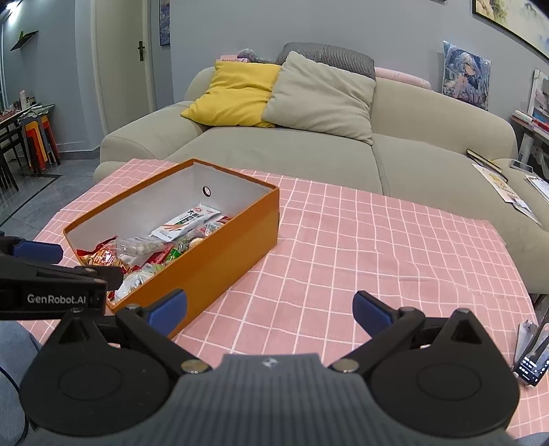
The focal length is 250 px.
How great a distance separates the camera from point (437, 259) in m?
0.416

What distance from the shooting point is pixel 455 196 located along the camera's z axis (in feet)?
2.025

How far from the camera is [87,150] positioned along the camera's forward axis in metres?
1.796

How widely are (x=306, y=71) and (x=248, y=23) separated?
22.92 inches

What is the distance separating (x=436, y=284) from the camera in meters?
0.360

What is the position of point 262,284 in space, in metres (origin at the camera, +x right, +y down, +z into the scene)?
(-0.011, 0.080, 0.375)

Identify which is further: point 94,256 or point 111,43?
point 111,43

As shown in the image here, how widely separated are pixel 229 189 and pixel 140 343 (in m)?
0.404

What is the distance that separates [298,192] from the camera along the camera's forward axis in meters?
0.585

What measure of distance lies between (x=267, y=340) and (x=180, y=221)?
28.4 cm

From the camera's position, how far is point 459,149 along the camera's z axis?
100.0cm

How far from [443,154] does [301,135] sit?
2.104ft

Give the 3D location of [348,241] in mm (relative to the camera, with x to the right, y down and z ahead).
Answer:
(145, 19, 455)

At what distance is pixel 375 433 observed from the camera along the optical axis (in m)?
0.033

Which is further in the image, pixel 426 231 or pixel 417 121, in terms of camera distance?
pixel 417 121

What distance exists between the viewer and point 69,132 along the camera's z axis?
5.615ft

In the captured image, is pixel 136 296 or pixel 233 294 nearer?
pixel 136 296

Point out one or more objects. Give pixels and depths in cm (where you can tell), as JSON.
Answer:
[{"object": "box", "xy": [220, 254], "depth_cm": 31.0}, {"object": "stand", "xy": [523, 338]}]
